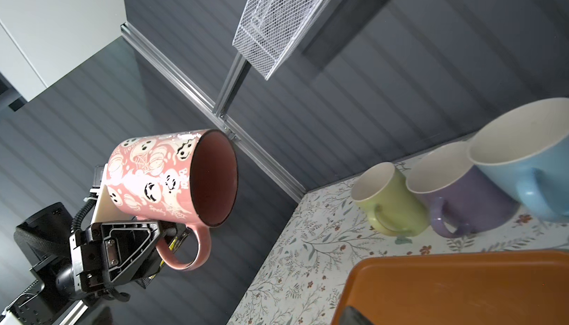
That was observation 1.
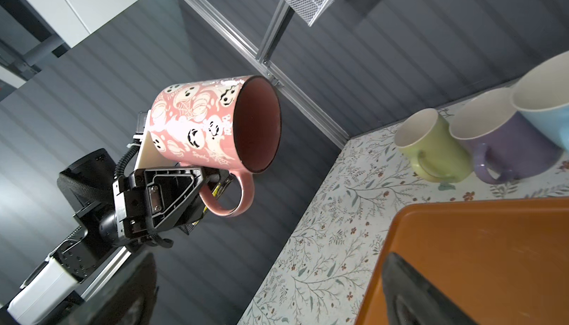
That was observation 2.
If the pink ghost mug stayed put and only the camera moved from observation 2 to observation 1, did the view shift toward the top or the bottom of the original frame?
the top

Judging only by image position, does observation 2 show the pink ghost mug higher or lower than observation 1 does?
higher

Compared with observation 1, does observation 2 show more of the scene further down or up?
down

